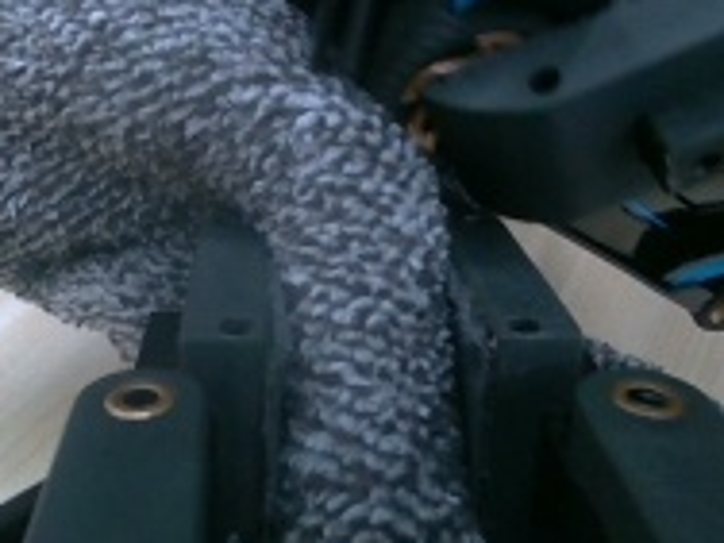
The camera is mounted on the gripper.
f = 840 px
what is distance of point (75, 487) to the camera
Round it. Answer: 2 in
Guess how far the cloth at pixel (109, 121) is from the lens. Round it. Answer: 4 in
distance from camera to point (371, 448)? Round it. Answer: 3 in
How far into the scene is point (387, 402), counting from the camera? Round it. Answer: 3 in
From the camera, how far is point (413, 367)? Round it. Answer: 3 in
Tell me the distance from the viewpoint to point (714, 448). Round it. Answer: 3 in
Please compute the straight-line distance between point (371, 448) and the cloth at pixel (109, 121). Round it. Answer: 2 in
